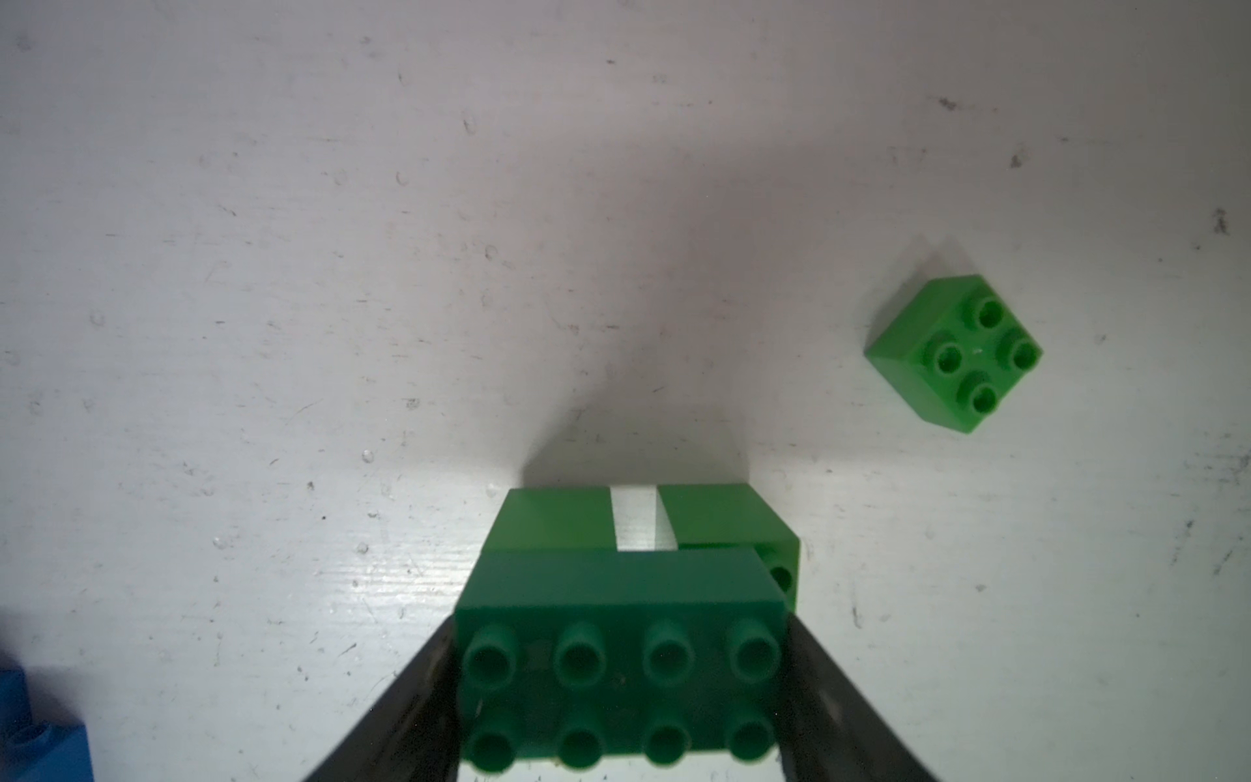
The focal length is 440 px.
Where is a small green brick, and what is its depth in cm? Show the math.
Location: (714, 514)
Opposite edges: (658, 486), (798, 563)
Span in the image = sqrt((798 - 658)^2 + (563 - 486)^2) = 160 px
True span ≈ 4.6 cm
Depth = focal length * true span / span in the image = 440 * 4.6 / 160 = 12.6 cm
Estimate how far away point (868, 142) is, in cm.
13.7
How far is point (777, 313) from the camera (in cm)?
14.2
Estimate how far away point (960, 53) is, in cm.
13.5
